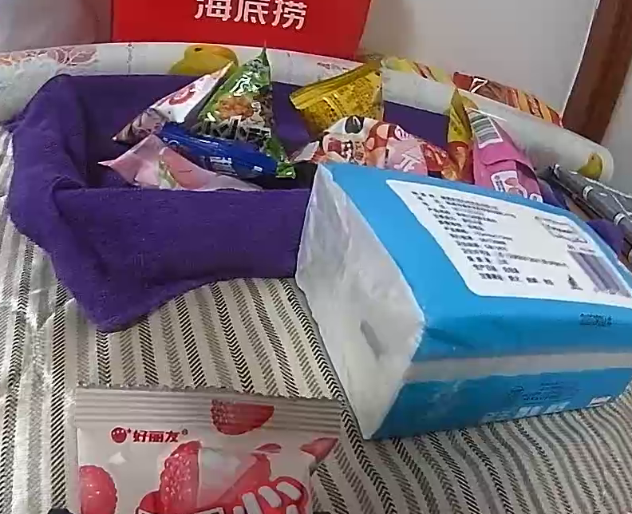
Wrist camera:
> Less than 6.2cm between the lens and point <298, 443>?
Nope.
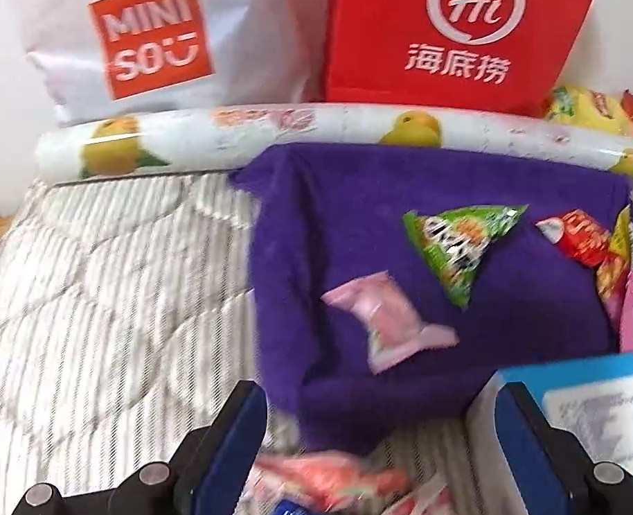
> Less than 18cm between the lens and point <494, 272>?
Nope.
